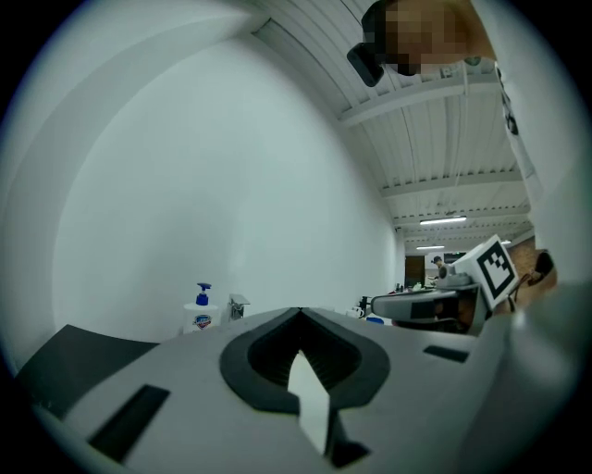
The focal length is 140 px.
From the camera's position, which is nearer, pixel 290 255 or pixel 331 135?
pixel 290 255

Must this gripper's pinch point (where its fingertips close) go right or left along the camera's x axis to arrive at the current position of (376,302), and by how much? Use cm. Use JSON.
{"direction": "right", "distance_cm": 9.3}

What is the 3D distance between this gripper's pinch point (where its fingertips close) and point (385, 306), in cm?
11.0

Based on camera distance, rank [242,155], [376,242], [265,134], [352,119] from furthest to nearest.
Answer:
[376,242] → [352,119] → [265,134] → [242,155]

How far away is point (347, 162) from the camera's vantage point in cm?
124.7

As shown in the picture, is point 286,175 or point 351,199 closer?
point 286,175

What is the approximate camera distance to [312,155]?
2.717 feet

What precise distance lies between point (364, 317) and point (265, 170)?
135.9 cm

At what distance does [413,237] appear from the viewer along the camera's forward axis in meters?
3.179

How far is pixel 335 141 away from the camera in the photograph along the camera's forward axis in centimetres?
112.0

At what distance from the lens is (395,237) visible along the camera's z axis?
10.502 feet

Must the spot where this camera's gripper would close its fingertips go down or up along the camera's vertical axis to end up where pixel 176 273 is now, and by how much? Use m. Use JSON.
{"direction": "down", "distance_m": 0.052}

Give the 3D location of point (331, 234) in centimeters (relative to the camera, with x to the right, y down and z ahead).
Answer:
(22.9, -1.6, 91.0)

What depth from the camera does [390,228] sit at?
2.737m

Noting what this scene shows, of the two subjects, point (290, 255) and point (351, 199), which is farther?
point (351, 199)

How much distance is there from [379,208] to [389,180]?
1.940 ft

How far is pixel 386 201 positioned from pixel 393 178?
0.632 m

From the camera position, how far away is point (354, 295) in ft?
3.730

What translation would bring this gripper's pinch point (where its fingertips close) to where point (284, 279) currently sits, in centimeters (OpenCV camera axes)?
(-6.4, 13.4, 49.4)

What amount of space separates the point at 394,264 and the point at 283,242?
3.378 meters

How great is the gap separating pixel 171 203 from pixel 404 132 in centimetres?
229.2

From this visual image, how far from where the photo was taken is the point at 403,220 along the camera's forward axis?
2926 mm

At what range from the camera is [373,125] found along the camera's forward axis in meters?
1.314

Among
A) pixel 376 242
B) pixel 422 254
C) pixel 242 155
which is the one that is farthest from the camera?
pixel 422 254

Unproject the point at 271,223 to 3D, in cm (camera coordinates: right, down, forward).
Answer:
(-10.8, -5.7, 57.7)

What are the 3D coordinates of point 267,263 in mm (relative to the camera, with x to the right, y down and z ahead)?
(-118, 106, 549)

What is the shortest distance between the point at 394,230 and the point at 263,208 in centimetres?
363.0
